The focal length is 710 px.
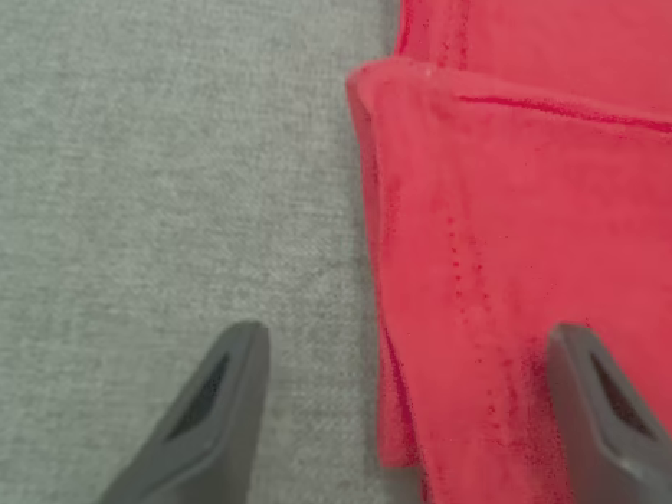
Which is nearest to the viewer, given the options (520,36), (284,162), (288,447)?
(288,447)

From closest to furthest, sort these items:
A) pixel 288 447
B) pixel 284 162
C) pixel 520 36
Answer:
pixel 288 447 < pixel 284 162 < pixel 520 36

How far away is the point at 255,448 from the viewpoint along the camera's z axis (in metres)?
0.091

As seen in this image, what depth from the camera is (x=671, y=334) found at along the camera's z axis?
0.115 m

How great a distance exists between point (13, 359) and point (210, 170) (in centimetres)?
4.7

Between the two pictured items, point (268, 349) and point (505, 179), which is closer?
point (268, 349)

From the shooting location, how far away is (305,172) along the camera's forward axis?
0.132 metres

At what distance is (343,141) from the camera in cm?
13.7

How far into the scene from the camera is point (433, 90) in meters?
0.142

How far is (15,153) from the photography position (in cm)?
12.8

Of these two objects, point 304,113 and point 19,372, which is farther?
point 304,113

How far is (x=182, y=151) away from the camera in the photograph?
0.132m

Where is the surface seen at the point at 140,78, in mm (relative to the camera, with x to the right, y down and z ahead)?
(-38, -34, 142)

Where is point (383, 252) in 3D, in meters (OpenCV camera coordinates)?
(0.008, 0.000, 0.118)

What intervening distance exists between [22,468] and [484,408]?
67 millimetres

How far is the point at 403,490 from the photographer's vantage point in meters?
0.099

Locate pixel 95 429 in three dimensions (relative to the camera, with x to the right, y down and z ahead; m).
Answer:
(-0.034, 0.025, 0.100)

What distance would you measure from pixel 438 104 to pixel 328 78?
0.078 ft

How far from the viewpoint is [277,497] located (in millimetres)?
96

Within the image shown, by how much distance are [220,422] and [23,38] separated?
101mm

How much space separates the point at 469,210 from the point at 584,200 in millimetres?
24

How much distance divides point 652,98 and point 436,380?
3.56 inches
